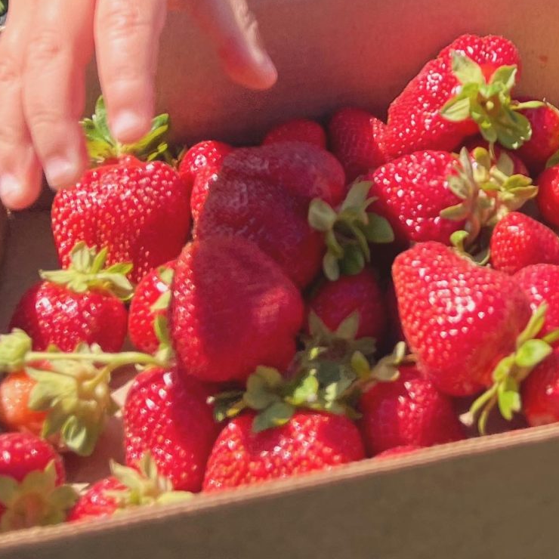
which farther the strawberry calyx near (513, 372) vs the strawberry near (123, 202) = The strawberry
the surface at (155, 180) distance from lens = 37.7 centimetres
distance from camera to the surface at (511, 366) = 31.9 centimetres
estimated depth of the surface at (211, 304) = 32.7 centimetres
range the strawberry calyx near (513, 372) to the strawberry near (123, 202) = 11.4 centimetres
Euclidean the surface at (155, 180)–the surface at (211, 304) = 6.0 centimetres
